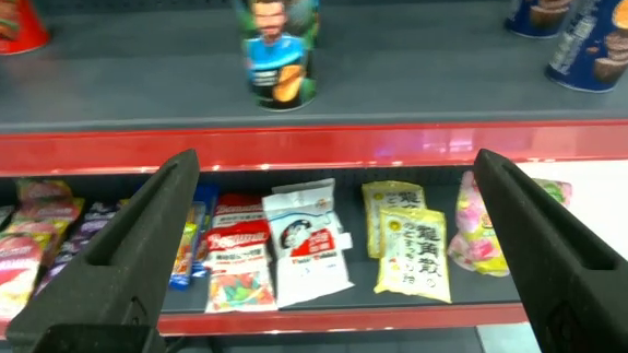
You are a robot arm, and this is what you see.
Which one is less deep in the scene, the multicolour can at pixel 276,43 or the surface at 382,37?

the multicolour can at pixel 276,43

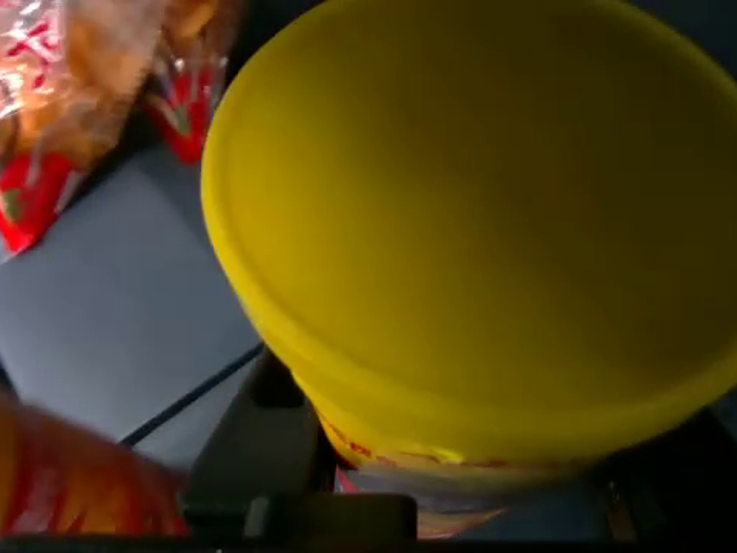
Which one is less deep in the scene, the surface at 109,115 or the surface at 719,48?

the surface at 719,48

